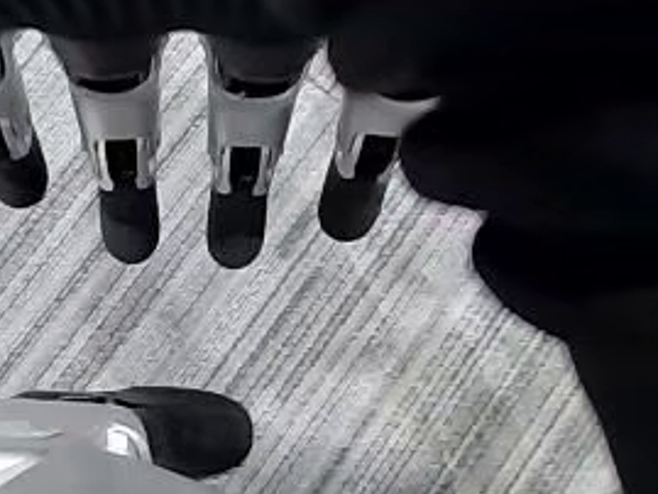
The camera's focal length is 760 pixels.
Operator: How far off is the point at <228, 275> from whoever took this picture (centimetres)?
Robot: Roughly 56.2 centimetres.
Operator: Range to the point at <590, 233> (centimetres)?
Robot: Roughly 6.8 centimetres.
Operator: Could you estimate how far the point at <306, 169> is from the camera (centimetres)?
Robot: Roughly 59.4 centimetres.
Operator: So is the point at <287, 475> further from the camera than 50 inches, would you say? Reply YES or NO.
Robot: NO.
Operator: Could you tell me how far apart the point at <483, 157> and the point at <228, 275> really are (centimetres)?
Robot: Roughly 50.1 centimetres.
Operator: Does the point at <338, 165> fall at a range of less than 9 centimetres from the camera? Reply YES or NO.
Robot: NO.
